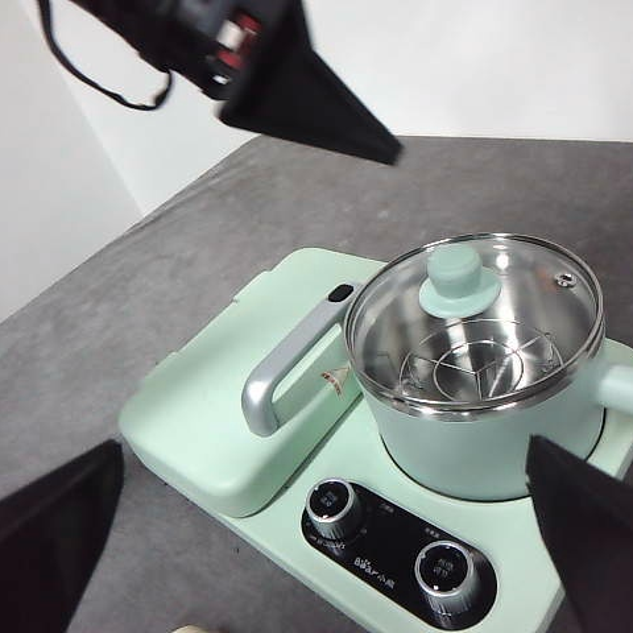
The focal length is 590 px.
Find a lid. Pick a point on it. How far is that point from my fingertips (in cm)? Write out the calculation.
Where the fingertips would meet: pixel (329, 457), depth ≈ 12.3 cm
Lid: pixel (476, 322), depth ≈ 37.7 cm
Forward = object depth - fingertip depth = 37.7 - 12.3 = 25.4 cm
Right of the fingertips ≈ 9.5 cm
Down from the fingertips ≈ -2.5 cm
Distance = √(forward² + right² + down²) = √(25.4² + 9.5² + (-2.5)²) = 27.2 cm
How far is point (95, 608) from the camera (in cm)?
46.3
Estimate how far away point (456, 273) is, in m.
0.340
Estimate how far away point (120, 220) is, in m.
1.701
